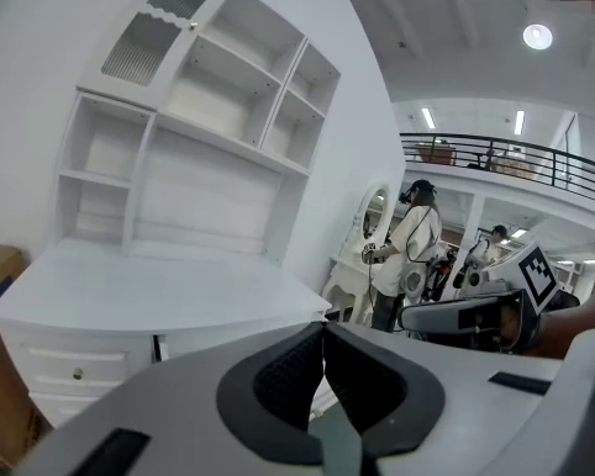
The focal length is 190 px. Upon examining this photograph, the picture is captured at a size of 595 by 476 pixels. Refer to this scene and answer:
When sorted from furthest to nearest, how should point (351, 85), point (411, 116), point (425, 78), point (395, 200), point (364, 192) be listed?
point (411, 116) > point (425, 78) > point (395, 200) > point (364, 192) > point (351, 85)

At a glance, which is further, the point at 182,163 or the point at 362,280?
the point at 362,280

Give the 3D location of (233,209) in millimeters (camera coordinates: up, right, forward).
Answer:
(153, -342, 980)

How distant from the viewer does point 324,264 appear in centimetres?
161.8

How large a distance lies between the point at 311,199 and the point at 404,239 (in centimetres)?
73.0

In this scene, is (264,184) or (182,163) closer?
(182,163)

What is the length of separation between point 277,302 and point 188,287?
0.30 metres

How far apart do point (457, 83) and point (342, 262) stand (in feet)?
16.14

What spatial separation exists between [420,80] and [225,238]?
5.34 meters

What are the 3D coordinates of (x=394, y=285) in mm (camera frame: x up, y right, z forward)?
(-355, 699, 1232)

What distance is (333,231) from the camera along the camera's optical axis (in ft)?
5.10

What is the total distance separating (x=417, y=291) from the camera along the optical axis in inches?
44.98

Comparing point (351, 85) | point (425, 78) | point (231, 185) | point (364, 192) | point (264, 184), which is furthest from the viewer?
point (425, 78)

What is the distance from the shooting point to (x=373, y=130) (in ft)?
4.86

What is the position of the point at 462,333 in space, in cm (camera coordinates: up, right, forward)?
(-9.2, 14.9, 12.4)

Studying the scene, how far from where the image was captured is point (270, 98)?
0.71 metres

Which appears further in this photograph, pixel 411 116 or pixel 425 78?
pixel 411 116

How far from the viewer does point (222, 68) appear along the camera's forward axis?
0.61 meters

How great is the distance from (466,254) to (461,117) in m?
3.87

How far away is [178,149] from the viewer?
0.72 m

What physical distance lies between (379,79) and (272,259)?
1876 mm

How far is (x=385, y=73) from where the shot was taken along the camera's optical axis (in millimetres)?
3510

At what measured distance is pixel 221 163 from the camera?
2.833 ft
